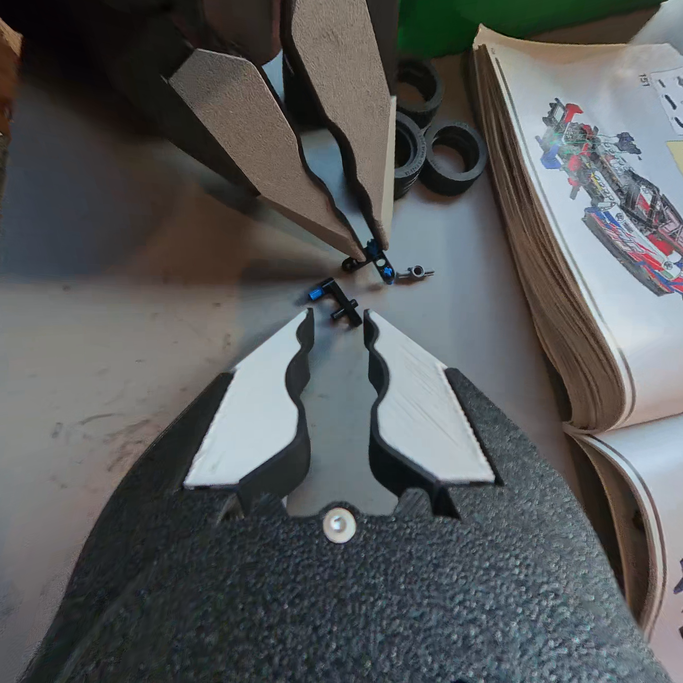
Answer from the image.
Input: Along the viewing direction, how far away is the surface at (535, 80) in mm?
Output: Approx. 182 millimetres
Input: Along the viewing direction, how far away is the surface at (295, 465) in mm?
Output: Approx. 71 millimetres
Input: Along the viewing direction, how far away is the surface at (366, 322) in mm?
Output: Approx. 132 millimetres
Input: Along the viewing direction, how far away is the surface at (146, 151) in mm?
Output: Approx. 156 millimetres
